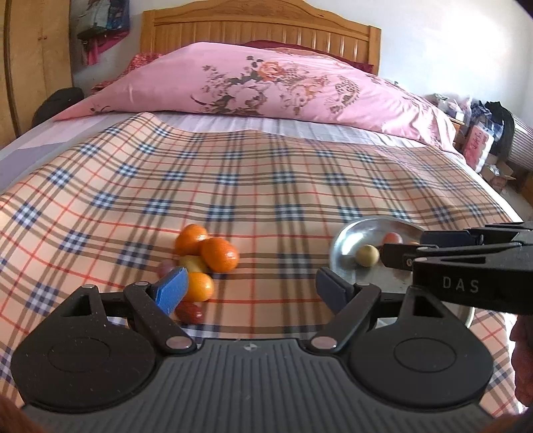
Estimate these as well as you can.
In the wrist camera image, does the small orange at <221, 256> need to be moved right or left to be at the steel plate at <365, 230>?
Answer: right
Measured against the yellow-green fruit at <367, 256>, does the small orange at <221, 256> sit left or right in the frame?
Answer: left
Is the small orange at <221, 256> too big across to fit between gripper fingers set to 2 cm?
Answer: yes
